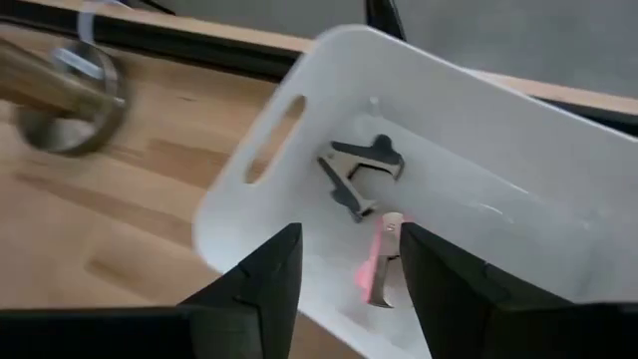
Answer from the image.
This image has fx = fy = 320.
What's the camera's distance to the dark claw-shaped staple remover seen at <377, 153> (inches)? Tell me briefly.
Looks like 7.8 inches.
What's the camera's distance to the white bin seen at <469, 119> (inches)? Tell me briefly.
Looks like 6.7 inches.
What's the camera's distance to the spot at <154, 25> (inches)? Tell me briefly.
Looks like 10.8 inches.
